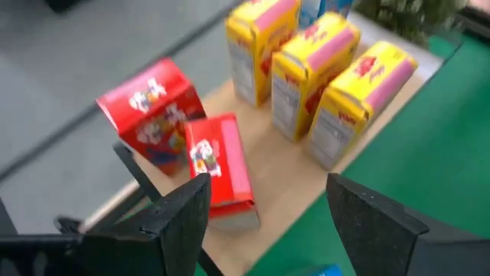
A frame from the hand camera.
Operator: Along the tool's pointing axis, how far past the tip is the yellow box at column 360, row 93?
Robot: ~8.7cm.
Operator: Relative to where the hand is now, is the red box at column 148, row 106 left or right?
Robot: Left.
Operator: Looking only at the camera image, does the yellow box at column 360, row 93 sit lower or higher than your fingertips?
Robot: Higher.
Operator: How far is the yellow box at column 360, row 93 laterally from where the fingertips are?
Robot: Right by 7.3cm.
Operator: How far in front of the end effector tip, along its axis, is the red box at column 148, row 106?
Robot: ~9.8cm.
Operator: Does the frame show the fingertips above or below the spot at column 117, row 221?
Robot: Above.
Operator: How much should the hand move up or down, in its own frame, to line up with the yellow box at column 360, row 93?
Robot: Up by 2.6cm.
